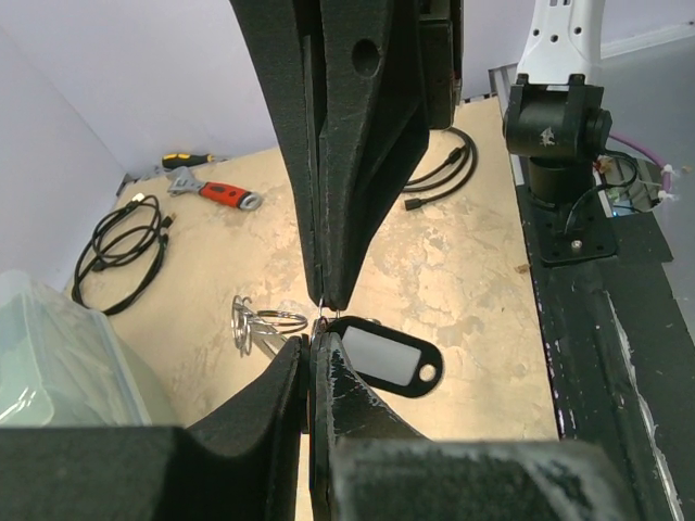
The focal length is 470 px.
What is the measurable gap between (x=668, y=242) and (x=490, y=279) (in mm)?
168

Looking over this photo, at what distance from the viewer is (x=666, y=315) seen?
0.403 m

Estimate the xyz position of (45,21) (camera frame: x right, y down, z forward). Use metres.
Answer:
(-0.487, -0.385, 0.737)

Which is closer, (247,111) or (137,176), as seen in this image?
(247,111)

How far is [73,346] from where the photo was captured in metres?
0.399

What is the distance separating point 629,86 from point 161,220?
0.716 metres

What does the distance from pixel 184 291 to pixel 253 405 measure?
60.0 centimetres

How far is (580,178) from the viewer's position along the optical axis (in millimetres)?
464

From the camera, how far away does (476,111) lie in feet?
2.260

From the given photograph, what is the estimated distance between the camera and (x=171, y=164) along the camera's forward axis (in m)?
0.910

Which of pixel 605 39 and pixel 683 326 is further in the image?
pixel 605 39

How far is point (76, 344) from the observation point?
40.8 cm

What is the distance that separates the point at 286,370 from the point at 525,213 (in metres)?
0.479

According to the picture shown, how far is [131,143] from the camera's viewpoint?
3.003 ft

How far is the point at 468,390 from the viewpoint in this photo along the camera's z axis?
0.426 metres

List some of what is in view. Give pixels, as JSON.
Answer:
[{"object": "black tag", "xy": [384, 359]}]

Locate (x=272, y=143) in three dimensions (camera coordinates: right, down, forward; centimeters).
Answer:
(-14.3, -22.0, 87.9)

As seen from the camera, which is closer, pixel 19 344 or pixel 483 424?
pixel 19 344
